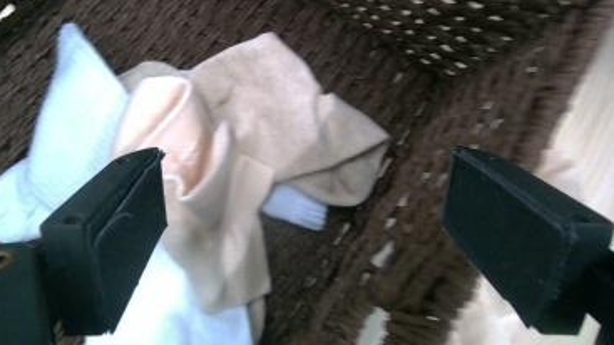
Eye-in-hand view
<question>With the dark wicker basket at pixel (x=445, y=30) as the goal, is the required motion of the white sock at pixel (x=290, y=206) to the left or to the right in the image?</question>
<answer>Right.</answer>
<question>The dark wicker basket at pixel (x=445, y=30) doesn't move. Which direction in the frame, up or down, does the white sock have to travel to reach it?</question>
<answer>Up.</answer>
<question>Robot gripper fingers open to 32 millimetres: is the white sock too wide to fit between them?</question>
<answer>No.</answer>
